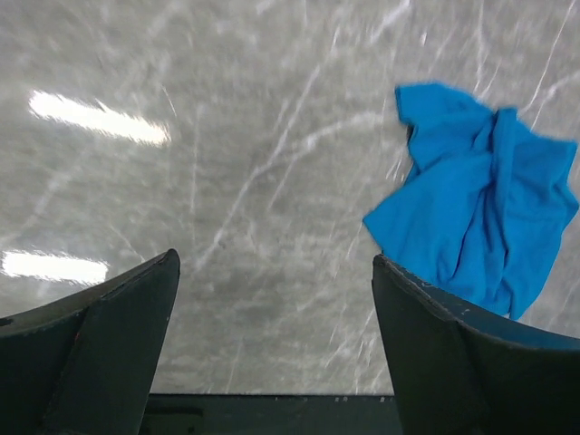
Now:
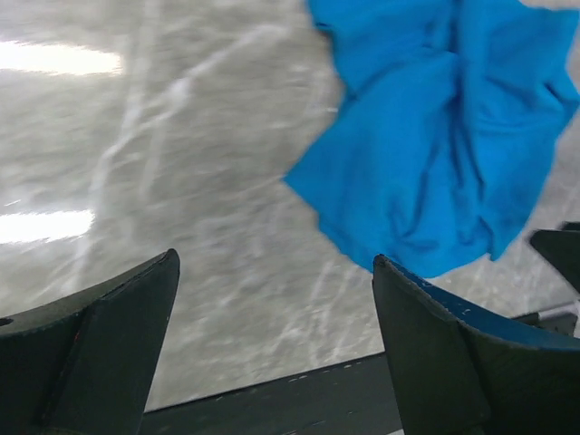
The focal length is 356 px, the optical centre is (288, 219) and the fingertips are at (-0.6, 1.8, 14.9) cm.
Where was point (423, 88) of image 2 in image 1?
[469, 173]
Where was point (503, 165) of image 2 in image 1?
[523, 241]
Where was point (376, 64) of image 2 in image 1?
[437, 153]
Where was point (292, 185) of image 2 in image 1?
[367, 226]
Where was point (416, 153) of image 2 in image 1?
[460, 218]
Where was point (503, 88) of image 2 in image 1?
[525, 185]
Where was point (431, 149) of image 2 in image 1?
[471, 217]
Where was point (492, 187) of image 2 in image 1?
[514, 257]
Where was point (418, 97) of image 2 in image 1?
[465, 179]
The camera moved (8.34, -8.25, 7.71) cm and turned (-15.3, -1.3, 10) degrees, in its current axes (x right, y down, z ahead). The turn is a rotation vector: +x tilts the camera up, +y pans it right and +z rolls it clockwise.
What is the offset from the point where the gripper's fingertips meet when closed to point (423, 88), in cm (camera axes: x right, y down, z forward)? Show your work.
Same point in image 1: (469, 173)
Lens distortion: small
Corrected for the turn = (469, 173) rotated by (15.3, 1.3, -10) degrees = (475, 34)
Disparity in y = 34 - 88 = -54 px
Pixels from centre = 34 - 219 = -185 px
Depth = (focal length * move down - pixels from centre * move ahead) / disparity = (356 * (-8.25) - (-185) * 7.71) / (-54) = (-2937 - (-1426.35)) / (-54) = -1510.65 / (-54) = 28.0 cm
Right of the camera = (x - centre x) * depth / focal length = (423 - 288) * 28.0 / 356 = 10.6 cm
Down from the camera = (y - centre y) * depth / focal length = (88 - 219) * 28.0 / 356 = -10.3 cm
From the fingertips = (right, down, depth) - fingertips = (10.6, -10.3, 28.0) - (-0.6, 1.8, 14.9) = (11.2, -12.1, 13.1) cm
If I closed now, would that point be between the fingertips? no
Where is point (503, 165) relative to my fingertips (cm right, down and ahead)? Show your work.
Same point in image 1: (523, 241)
Lens distortion: small
Corrected for the turn = (523, 241) rotated by (15.3, 1.3, -10) degrees = (535, 100)
Disparity in y = 100 - 165 = -65 px
Pixels from centre = 100 - 219 = -119 px
Depth = (focal length * move down - pixels from centre * move ahead) / disparity = (356 * (-8.25) - (-119) * 7.71) / (-65) = (-2937 - (-917.49)) / (-65) = -2019.51 / (-65) = 31.1 cm
Right of the camera ≈ 19.0 cm
Down from the camera ≈ -4.8 cm
From the fingertips = (right, down, depth) - fingertips = (19.0, -4.8, 31.1) - (-0.6, 1.8, 14.9) = (19.6, -6.6, 16.2) cm
If I closed now, would that point be between the fingertips? no
